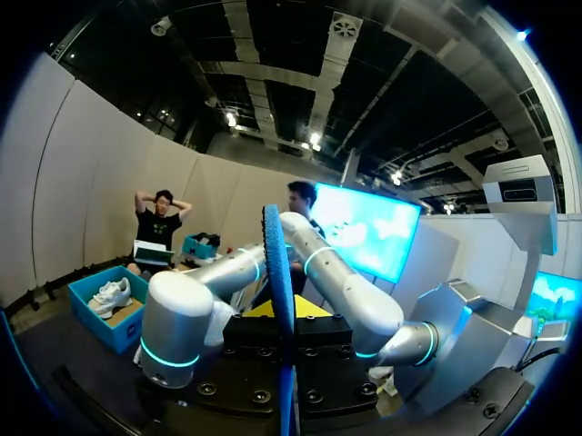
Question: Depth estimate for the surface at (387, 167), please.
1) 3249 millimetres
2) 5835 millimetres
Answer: 2

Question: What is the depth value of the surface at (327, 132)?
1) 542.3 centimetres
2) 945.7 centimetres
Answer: 1

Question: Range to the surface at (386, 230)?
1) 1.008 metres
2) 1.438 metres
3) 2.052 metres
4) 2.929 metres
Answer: 2

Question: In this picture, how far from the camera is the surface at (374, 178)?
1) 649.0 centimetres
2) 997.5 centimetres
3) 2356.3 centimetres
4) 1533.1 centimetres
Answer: 1

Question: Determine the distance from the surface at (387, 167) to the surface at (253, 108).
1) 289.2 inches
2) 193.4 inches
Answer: 2

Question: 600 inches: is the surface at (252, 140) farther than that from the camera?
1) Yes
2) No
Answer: 2

